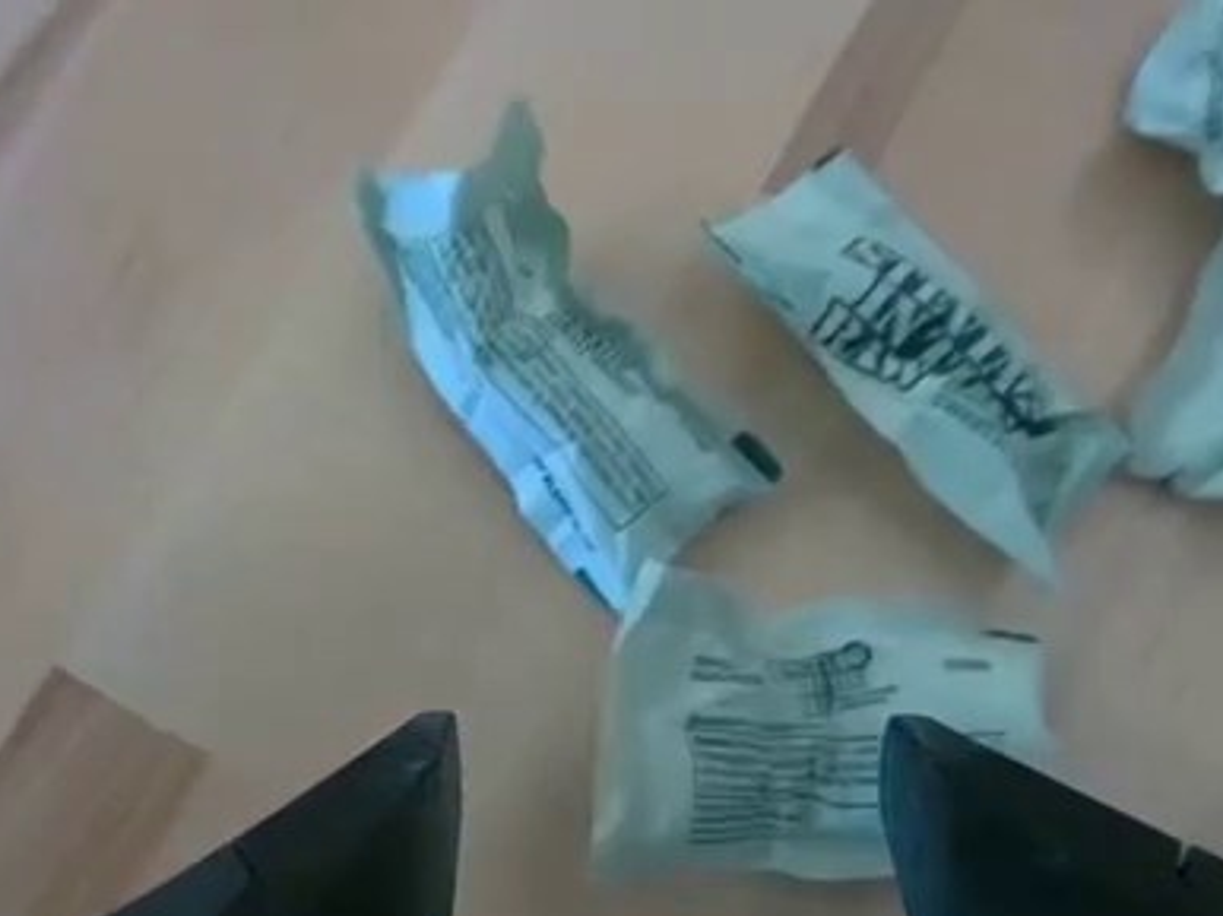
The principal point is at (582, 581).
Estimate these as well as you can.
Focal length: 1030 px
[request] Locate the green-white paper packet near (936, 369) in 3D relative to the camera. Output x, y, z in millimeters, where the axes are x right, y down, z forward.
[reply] (41, -24, 119)
